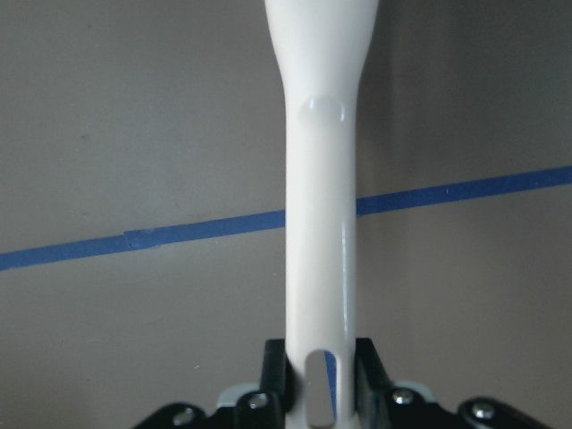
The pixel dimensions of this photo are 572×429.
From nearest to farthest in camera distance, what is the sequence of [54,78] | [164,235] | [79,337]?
[54,78]
[164,235]
[79,337]

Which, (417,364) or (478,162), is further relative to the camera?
(417,364)

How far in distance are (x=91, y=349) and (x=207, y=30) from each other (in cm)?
19.6

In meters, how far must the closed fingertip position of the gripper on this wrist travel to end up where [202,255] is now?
0.098

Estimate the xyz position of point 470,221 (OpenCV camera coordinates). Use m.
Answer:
(0.098, 0.005, 0.225)

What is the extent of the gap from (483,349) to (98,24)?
0.275 metres

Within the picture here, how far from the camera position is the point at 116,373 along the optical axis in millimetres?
256

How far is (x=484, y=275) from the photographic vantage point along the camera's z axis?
0.237 meters

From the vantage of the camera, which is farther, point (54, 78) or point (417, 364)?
point (417, 364)

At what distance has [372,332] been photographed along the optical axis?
0.249 meters

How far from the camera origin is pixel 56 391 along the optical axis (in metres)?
0.260

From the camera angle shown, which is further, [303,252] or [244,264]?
[244,264]

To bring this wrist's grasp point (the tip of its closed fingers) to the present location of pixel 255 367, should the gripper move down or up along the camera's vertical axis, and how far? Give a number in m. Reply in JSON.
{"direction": "down", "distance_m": 0.037}

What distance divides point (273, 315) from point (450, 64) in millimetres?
163

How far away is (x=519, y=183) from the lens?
0.717ft

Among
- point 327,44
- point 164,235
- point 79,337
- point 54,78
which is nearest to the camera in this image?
point 327,44

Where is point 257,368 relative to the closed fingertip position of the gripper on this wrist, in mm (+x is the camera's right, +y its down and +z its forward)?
(-32, 37, 97)

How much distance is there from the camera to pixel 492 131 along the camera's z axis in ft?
0.685

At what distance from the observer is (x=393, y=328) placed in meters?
0.248

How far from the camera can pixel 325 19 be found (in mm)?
132

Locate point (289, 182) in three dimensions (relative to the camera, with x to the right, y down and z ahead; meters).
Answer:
(-0.001, -0.010, 0.145)

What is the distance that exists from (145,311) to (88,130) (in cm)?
10.6

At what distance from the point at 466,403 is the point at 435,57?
153 mm

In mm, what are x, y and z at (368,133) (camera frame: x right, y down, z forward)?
(39, -39, 207)

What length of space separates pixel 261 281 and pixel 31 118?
144mm

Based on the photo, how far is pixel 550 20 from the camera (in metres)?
0.191

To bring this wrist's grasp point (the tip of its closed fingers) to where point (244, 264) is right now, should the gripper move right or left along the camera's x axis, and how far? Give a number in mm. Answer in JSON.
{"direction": "left", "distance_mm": 37}
